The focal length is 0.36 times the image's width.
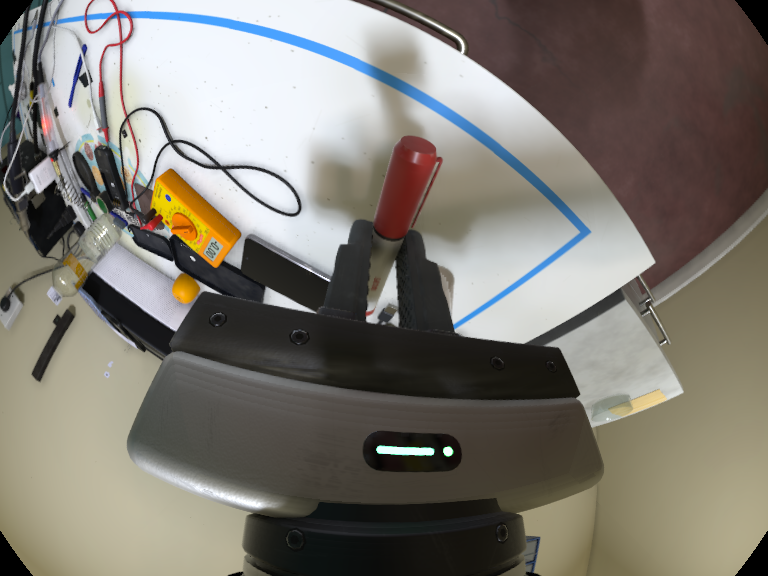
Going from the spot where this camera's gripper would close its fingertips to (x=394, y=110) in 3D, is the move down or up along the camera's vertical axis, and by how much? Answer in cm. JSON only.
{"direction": "up", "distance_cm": 8.8}

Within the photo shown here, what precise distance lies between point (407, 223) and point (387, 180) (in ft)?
0.078

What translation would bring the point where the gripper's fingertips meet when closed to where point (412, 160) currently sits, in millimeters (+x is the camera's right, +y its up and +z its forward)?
(10, 20, -57)

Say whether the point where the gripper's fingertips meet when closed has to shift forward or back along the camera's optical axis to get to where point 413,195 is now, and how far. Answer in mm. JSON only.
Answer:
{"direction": "back", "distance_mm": 43}

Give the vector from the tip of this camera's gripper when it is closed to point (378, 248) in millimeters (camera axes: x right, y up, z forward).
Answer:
(-3, -7, -12)

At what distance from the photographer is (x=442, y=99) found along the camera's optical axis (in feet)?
0.456

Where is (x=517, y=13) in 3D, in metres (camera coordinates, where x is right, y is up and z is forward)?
(0.380, 0.782, 0.426)

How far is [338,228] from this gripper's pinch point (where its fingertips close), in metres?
0.101

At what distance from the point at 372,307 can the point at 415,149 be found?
12.2 centimetres

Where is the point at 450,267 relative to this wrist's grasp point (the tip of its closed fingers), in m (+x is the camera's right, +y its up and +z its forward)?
(0.061, -0.008, 0.095)

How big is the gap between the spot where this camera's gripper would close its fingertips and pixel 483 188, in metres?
0.089

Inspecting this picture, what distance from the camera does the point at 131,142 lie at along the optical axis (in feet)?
0.618

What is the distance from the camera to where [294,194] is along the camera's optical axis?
21.5 cm

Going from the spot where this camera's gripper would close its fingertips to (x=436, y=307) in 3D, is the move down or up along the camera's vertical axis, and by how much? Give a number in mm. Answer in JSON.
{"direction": "down", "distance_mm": 34}

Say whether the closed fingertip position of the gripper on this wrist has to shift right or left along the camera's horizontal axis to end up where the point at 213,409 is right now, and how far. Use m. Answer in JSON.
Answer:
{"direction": "left", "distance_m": 0.032}

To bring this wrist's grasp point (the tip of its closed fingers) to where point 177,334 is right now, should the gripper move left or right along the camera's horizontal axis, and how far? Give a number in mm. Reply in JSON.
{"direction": "left", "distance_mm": 48}

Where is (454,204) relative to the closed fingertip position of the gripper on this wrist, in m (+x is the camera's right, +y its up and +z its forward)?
(0.053, 0.036, 0.045)

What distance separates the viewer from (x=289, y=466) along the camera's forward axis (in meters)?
0.037

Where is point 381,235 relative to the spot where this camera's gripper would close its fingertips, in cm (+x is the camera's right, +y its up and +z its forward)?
(-0.2, -0.1, -2.0)

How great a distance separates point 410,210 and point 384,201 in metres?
0.012
